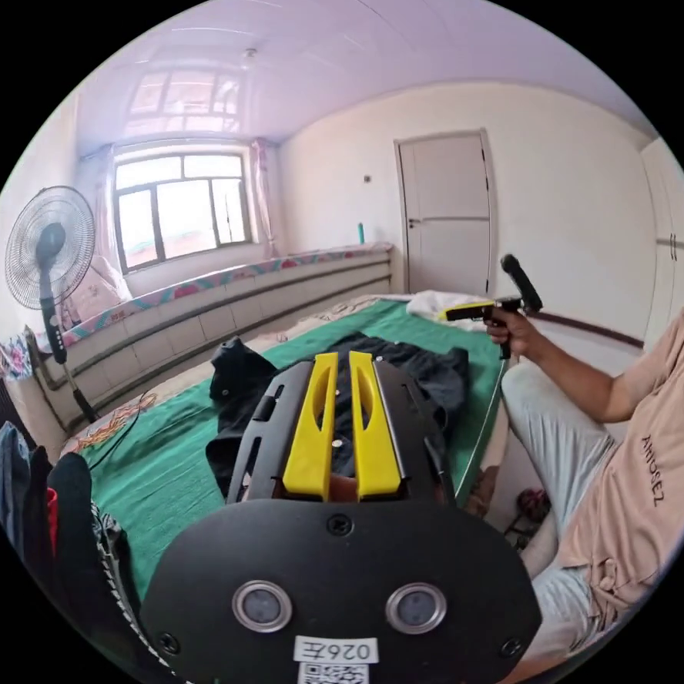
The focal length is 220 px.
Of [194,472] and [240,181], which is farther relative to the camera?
[240,181]

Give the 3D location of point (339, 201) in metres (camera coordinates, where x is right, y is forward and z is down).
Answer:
(-0.052, 3.139, -2.292)

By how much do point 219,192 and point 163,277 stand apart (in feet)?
5.842

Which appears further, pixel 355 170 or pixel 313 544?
pixel 355 170

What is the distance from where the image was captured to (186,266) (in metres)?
2.695

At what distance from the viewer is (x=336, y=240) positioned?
3492mm

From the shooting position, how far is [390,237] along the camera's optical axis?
2.939m

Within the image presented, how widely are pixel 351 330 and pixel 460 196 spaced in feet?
8.257

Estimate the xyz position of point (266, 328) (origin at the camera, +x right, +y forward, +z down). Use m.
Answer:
(-0.646, 1.805, -0.122)

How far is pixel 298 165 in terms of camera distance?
127.12 inches

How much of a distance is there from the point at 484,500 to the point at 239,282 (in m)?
1.812

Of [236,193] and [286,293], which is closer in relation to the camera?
[286,293]

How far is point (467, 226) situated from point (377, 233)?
1306 millimetres

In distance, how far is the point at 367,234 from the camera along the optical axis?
3.125m

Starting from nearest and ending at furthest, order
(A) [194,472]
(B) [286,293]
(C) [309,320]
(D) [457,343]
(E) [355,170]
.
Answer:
(A) [194,472]
(D) [457,343]
(C) [309,320]
(B) [286,293]
(E) [355,170]

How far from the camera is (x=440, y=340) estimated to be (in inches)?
34.50

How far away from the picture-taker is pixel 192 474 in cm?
38.5

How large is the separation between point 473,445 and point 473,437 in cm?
2.6

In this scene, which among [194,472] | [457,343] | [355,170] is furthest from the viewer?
[355,170]

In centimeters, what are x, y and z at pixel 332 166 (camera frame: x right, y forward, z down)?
(-17.1, 292.4, -289.0)

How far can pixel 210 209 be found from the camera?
9.544ft

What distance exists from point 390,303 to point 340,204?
2.651 meters

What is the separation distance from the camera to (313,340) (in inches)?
38.90
